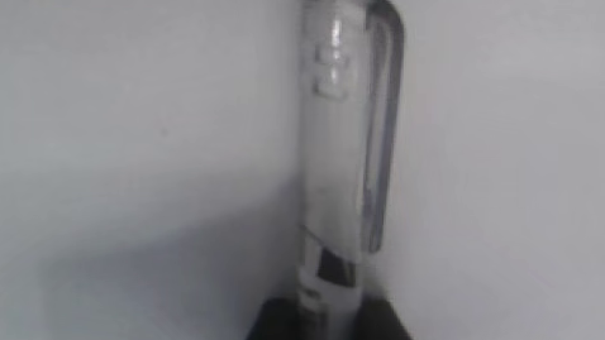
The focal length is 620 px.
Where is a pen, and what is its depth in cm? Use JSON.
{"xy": [353, 34], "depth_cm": 9.2}
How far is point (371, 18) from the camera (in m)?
0.093
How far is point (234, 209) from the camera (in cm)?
10.5
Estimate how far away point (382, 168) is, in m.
0.103
